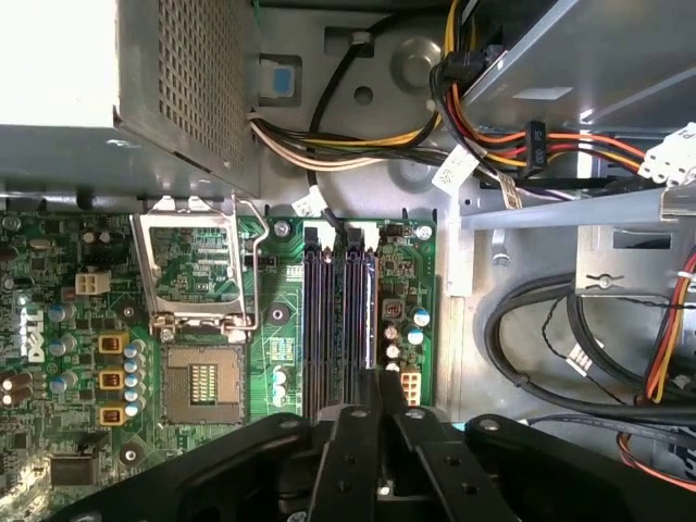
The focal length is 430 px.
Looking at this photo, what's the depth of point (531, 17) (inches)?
About 4.7in.
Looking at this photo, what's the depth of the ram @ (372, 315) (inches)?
About 7.9in.
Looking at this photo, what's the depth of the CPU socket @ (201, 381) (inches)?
About 8.6in.
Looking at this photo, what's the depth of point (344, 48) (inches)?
About 8.7in.
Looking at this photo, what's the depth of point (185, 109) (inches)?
About 4.3in.
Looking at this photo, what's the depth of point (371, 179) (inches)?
About 8.9in.
